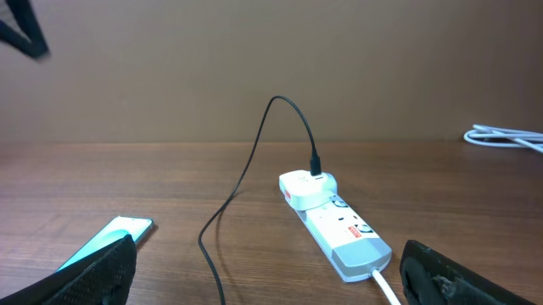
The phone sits 39.3 cm from the camera.
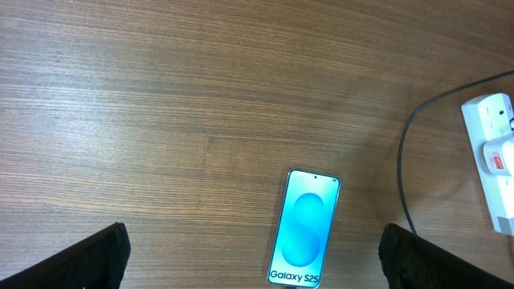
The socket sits 35.4 cm from the camera.
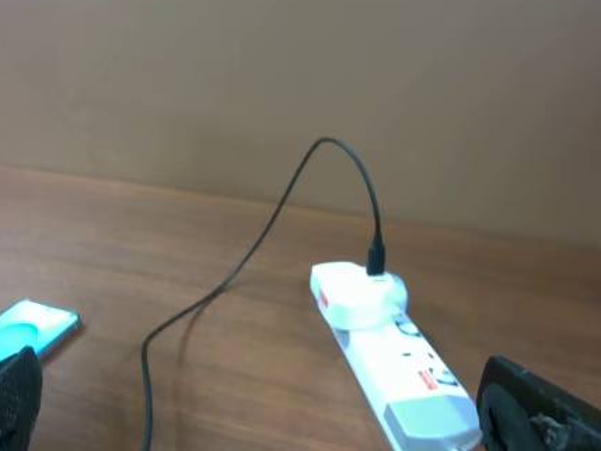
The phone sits 38.4 cm from the camera.
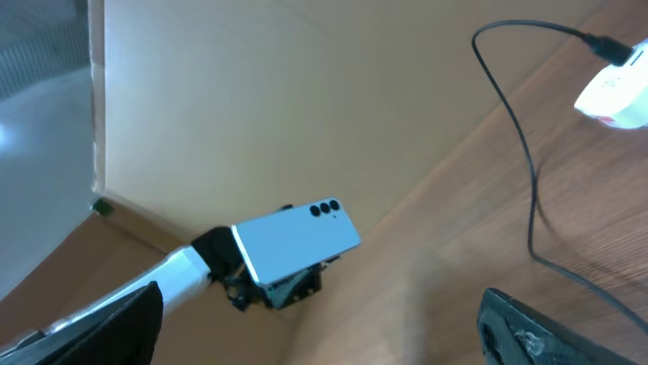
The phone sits 35.7 cm from the camera.
